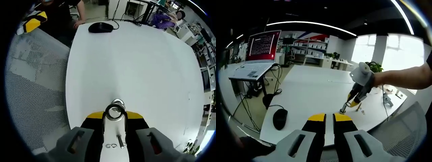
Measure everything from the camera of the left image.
**Question:** Compute the depth of the shiny round metal washer at pixel 114,111 in camera coordinates. I need it in cm. Leave out the unit.
**Answer:** 19.6

**Question:** Figure out whether the spot at 74,83 or the spot at 154,37 is nearer the camera.
**Answer:** spot at 74,83

**Question:** Depth reading at the spot at 153,49 in cm? Leave out the unit.
**Answer:** 26.4

**Question:** What distance is the spot at 171,63 from the camera at in cm? Leave out the unit.
**Answer:** 25.8

